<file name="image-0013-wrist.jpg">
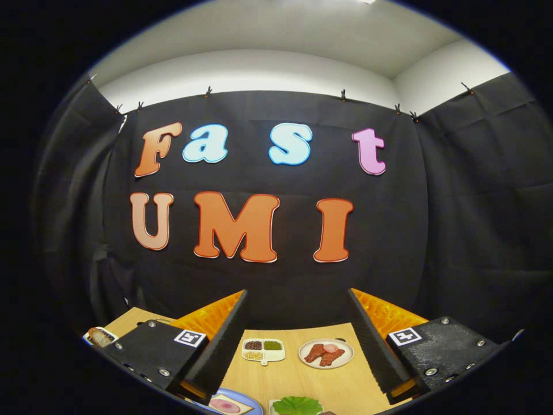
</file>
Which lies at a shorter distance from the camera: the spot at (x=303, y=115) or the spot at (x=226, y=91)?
The spot at (x=303, y=115).
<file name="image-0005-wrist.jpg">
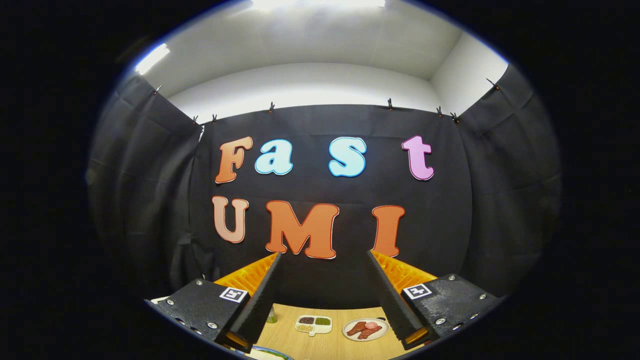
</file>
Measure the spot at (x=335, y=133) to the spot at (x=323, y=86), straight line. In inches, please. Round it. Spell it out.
Thirty-seven inches.
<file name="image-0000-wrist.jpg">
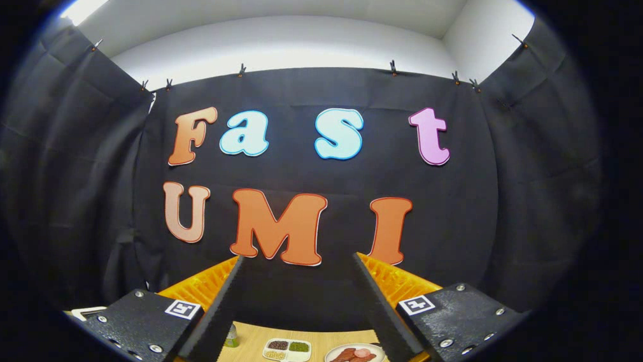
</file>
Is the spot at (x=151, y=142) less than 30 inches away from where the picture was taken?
No.
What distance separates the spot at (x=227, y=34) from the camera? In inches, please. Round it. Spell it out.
Fifty-two inches.
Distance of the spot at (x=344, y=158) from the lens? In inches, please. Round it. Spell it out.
Thirty-two inches.
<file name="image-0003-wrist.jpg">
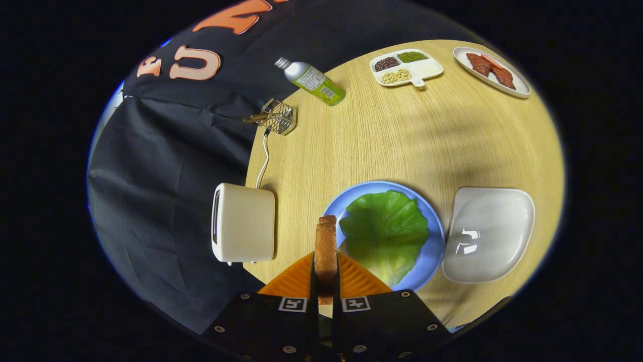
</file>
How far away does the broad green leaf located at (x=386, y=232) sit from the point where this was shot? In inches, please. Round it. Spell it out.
Nine inches.
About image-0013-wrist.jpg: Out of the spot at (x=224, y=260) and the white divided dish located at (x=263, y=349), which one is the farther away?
The spot at (x=224, y=260).
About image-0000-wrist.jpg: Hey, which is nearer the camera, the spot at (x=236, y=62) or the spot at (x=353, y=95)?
The spot at (x=353, y=95).
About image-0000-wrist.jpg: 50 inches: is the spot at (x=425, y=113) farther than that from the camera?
No.
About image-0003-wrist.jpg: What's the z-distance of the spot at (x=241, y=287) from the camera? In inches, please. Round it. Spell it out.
Twenty-eight inches.
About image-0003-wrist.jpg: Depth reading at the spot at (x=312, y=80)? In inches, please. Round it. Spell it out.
Eleven inches.
